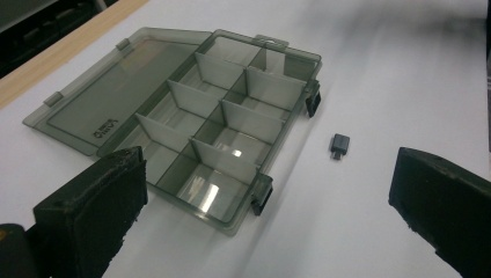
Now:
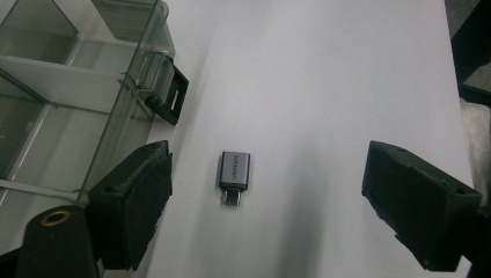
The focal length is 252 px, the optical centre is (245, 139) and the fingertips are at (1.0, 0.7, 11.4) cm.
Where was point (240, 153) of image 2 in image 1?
[344, 136]
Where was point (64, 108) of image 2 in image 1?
[254, 100]
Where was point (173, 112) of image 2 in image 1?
[312, 110]
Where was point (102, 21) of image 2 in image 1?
[282, 65]
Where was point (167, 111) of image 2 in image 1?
[312, 108]
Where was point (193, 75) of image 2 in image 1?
[323, 98]
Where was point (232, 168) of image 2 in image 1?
[340, 141]
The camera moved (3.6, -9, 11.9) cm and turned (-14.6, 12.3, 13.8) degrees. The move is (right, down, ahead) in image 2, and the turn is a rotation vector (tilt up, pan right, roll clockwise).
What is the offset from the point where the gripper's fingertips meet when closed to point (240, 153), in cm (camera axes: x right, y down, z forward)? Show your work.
Same point in image 1: (344, 136)
Lens distortion: small
Without the rotation = (344, 136) rotated by (14.6, -12.3, -13.8) degrees = (278, 55)
Parallax in y = 55 - 153 = -98 px
Pixels from centre = 55 - 139 = -84 px
Depth = (focal length * move down - pixels from centre * move ahead) / parallax = (252 * (-9) - (-84) * 11.9) / (-98) = (-2268 - (-999.6)) / (-98) = -1268.4 / (-98) = 12.9 cm
Right of the camera = (x - centre x) * depth / focal length = (240 - 245) * 12.9 / 252 = -0.3 cm
Down from the camera = (y - centre y) * depth / focal length = (153 - 139) * 12.9 / 252 = 0.7 cm
From the fingertips = (right, down, depth) - fingertips = (-0.3, 0.7, 12.9) - (1.0, 0.7, 11.4) = (-1.3, 0.0, 1.5) cm
Would closing now pinch that exact spot? no
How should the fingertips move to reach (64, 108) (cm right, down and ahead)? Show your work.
Same point in image 1: (254, 100)
Lens distortion: small
Without the rotation = (254, 100) rotated by (14.6, -12.3, -13.8) degrees = (179, 35)
Parallax in x = 179 - 64 = 115 px
Pixels from centre = 179 - 245 = -66 px
Depth = (focal length * move right - pixels from centre * move ahead) / parallax = (252 * 3.6 - (-66) * 11.9) / 115 = (907.2 - (-785.4)) / 115 = 1692.6 / 115 = 14.7 cm
Right of the camera = (x - centre x) * depth / focal length = (64 - 245) * 14.7 / 252 = -10.6 cm
Down from the camera = (y - centre y) * depth / focal length = (108 - 139) * 14.7 / 252 = -1.8 cm
From the fingertips = (right, down, depth) - fingertips = (-10.6, -1.8, 14.7) - (1.0, 0.7, 11.4) = (-11.6, -2.5, 3.3) cm
Would closing now pinch that exact spot? no
